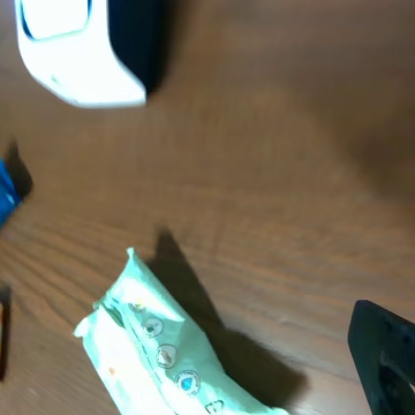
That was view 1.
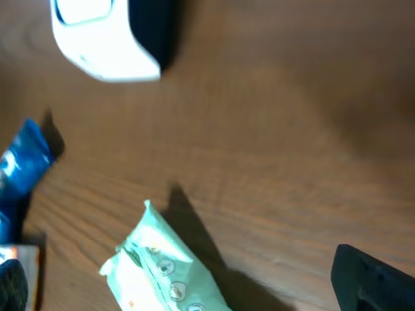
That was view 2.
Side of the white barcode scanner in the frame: left.
